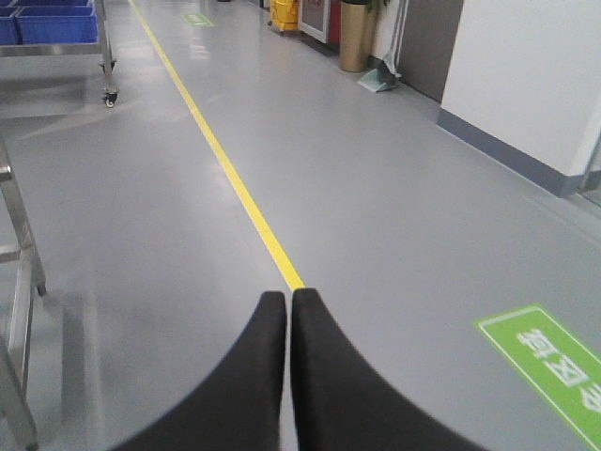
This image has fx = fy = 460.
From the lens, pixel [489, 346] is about 140.7cm away.
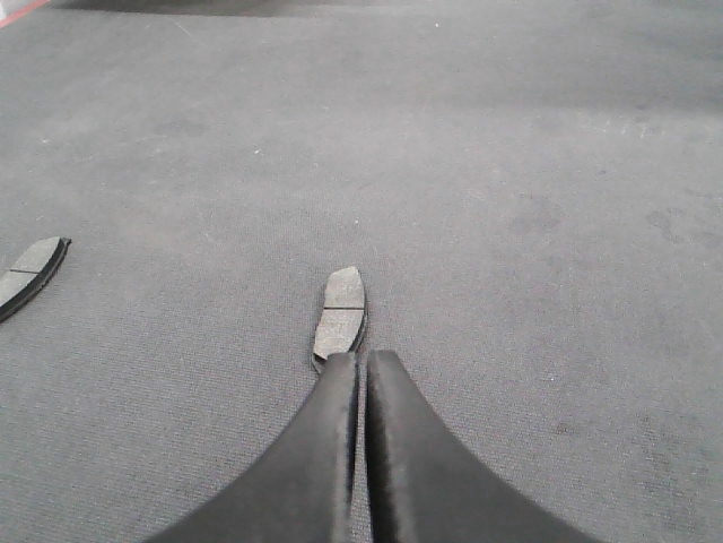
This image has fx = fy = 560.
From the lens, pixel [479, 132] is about 63.8cm away.
